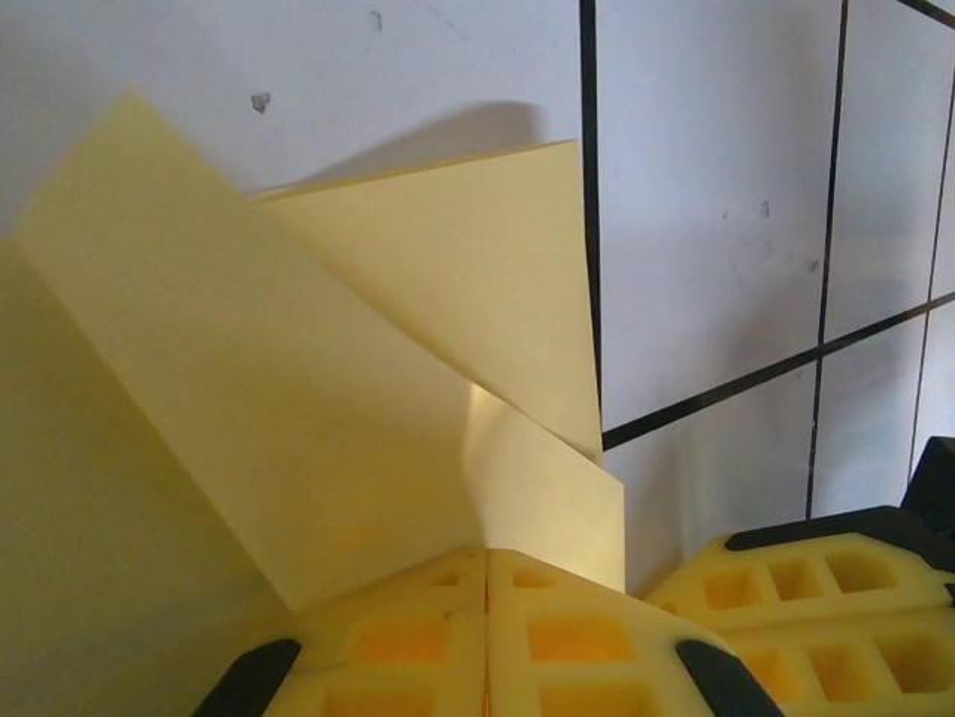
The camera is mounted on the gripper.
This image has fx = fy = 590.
**Question:** How far into the scene is the paper at (320, 429), counting from the camera in inches? Roughly is fine.
**Answer:** 3 in

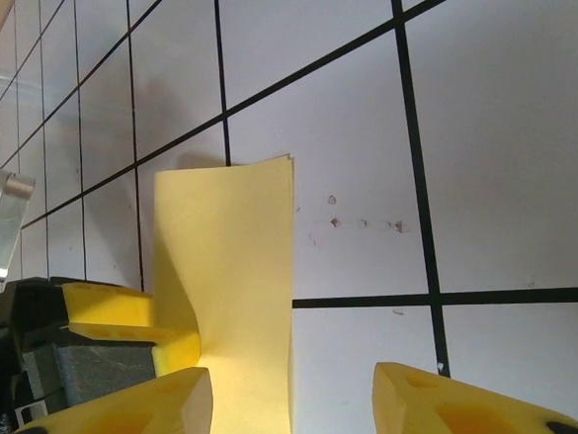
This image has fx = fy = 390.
**Question:** How far into the scene is the yellow paper at (223, 231), counting from the camera in inches? Roughly is fine.
**Answer:** 8 in

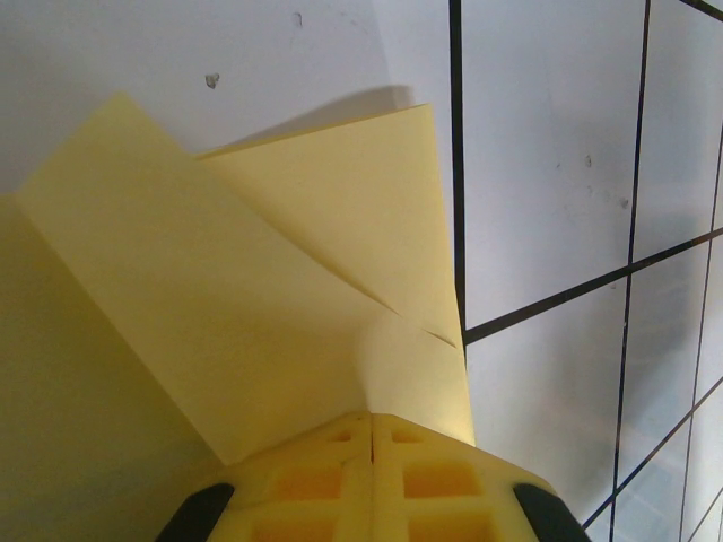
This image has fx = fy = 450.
**Question:** How far into the scene is the paper at (264, 347), counting from the camera in inches? Roughly is fine.
**Answer:** 3 in

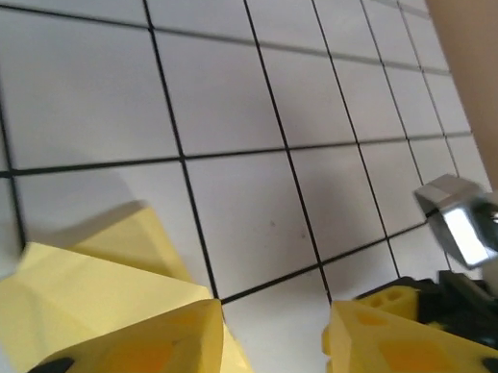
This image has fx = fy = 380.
**Question:** How far into the scene is the paper at (64, 298), counting from the camera in inches? Roughly is fine.
**Answer:** 7 in

